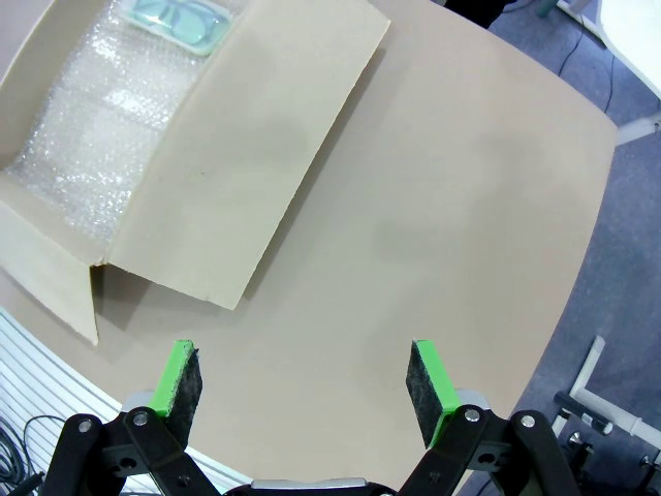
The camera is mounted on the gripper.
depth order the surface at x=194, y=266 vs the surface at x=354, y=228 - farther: the surface at x=354, y=228
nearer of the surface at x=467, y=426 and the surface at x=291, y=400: the surface at x=467, y=426
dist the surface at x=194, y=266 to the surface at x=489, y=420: 0.279 m
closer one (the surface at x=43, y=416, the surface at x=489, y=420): the surface at x=489, y=420
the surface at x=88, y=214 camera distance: 0.360 m
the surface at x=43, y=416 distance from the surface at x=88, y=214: 0.467 m
